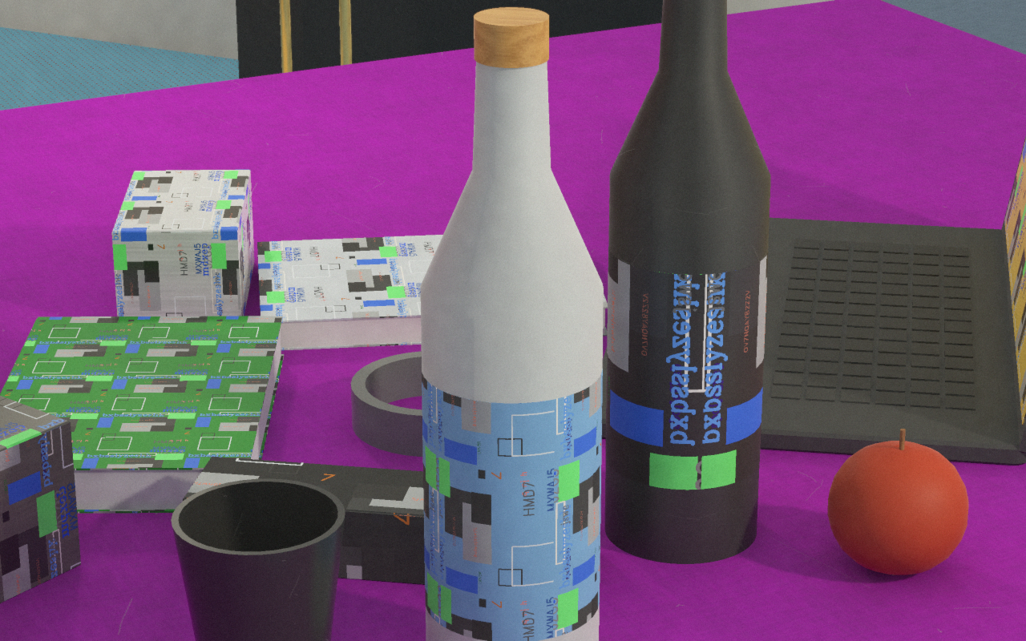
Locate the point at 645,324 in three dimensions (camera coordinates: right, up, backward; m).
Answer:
(0.062, -0.002, -1.135)

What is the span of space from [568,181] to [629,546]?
22.99 inches

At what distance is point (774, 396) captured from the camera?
1333 millimetres

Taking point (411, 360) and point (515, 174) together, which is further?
point (411, 360)

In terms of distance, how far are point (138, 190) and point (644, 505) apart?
1.582 feet

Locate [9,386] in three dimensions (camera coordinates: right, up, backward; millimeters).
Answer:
(-274, -36, -1315)

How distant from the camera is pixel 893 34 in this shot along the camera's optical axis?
2109mm

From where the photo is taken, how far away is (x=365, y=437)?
130.5 centimetres

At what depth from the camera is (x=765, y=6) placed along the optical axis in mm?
3899

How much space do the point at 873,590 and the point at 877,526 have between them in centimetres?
3.6

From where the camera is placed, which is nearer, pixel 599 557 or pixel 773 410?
pixel 599 557

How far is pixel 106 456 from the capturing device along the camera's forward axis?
4.038 feet

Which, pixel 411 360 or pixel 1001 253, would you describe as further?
pixel 1001 253

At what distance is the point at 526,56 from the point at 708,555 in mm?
324

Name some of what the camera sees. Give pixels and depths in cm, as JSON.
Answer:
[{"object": "box", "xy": [184, 243], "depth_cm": 144.0}]

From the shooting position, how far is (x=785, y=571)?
1.17 meters

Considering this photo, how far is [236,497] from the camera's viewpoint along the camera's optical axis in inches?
41.63

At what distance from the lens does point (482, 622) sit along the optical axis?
1019 millimetres
